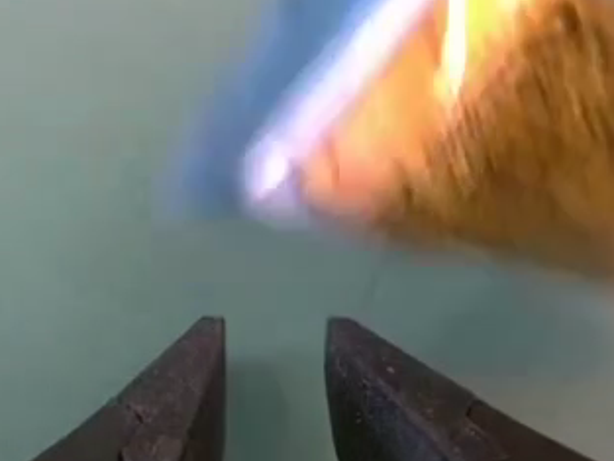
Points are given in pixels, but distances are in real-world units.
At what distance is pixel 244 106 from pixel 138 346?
6.0 cm

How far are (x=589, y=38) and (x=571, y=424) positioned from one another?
0.302 ft

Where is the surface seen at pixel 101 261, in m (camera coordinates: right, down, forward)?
(-0.037, 0.006, 0.109)

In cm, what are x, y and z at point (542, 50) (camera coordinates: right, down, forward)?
(3.2, -2.5, 9.2)

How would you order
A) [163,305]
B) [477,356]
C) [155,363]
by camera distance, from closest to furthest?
[155,363], [163,305], [477,356]

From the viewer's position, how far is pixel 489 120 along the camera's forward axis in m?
0.09

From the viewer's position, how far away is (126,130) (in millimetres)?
123

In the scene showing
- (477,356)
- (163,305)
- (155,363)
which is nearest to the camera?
(155,363)

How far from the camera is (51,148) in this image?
113mm

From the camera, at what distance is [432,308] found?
0.469 ft

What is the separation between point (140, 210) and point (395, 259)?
58 mm

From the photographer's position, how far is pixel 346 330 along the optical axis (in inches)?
3.95

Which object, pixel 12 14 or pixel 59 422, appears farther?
pixel 12 14

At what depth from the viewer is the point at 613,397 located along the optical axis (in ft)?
0.52

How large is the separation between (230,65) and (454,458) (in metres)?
0.10

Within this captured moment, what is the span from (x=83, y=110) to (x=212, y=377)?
2.56 inches

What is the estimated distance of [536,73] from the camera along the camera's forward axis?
0.304 feet

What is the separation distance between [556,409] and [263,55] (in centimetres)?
10.4

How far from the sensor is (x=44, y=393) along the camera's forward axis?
98 millimetres

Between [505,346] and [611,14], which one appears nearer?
[611,14]

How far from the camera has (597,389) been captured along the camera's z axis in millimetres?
158

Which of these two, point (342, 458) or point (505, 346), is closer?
point (342, 458)

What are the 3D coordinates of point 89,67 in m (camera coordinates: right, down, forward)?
(-0.045, -0.033, 0.125)
